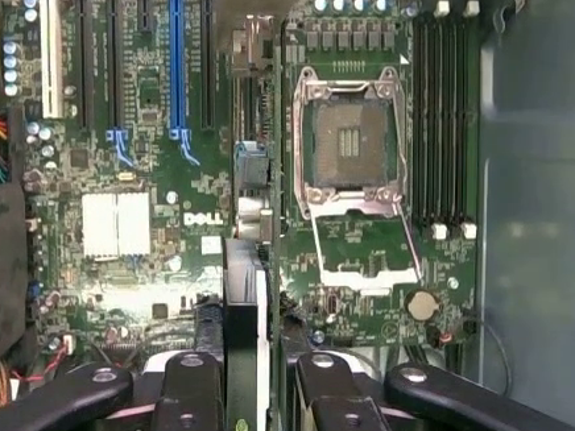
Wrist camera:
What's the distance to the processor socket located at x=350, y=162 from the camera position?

35.2 cm

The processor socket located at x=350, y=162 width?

7.5 cm

